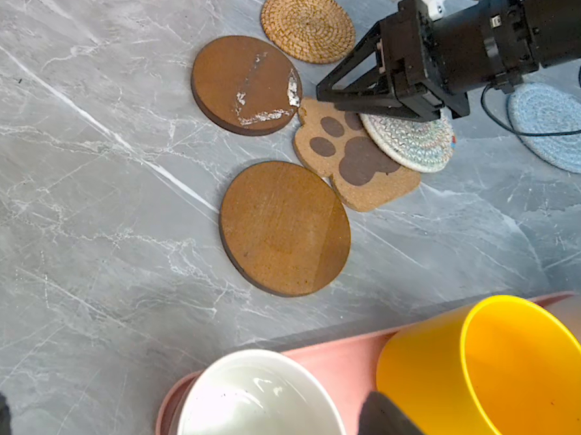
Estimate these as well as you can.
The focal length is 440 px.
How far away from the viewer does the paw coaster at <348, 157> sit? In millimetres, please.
About 424mm
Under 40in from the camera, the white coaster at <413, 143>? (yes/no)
Yes
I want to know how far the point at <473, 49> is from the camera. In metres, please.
About 0.342m
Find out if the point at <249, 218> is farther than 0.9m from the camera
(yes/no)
No
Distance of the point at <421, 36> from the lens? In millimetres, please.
About 341mm
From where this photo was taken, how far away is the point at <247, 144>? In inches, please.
About 15.7in
